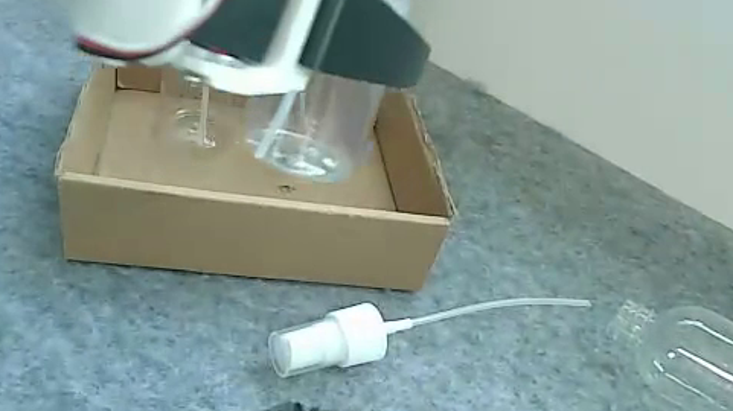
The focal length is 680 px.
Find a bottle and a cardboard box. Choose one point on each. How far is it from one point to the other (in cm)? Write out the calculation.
Bottle: at (704, 363), depth ≈ 32.3 cm
Cardboard box: at (139, 204), depth ≈ 25.6 cm
Gap across the image ≈ 25.3 cm
Depth gap = 32.3 − 25.6 = 6.7 cm
Distance = √(gap across the image² + depth gap²) = √(25.3² + 6.7²) = 26.2 cm
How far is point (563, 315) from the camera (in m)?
0.324
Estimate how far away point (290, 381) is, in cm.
25.7
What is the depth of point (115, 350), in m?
0.249
